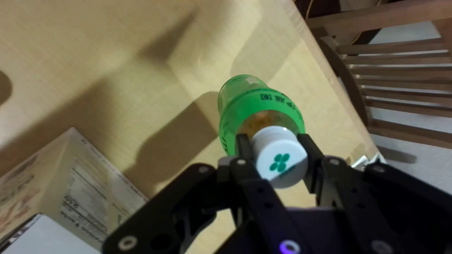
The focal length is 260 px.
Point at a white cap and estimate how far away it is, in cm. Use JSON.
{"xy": [280, 152], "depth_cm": 14.6}
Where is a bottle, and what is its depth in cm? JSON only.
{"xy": [259, 113], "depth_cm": 17.9}
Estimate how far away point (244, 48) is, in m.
0.39
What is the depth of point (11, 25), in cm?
28.2
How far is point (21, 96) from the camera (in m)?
0.30
